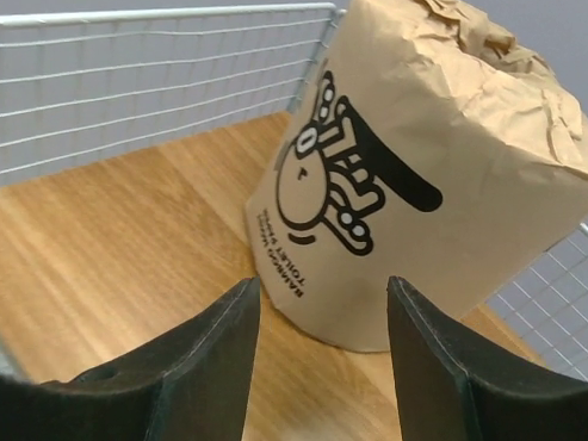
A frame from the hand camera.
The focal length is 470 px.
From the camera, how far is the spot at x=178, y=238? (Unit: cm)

19.6 cm

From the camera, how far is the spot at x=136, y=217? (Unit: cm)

19.5 cm

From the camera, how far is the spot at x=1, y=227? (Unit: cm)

16.9 cm

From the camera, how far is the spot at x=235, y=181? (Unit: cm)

23.1 cm

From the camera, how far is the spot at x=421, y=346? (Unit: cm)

9.3 cm

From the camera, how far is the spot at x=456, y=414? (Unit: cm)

6.8 cm

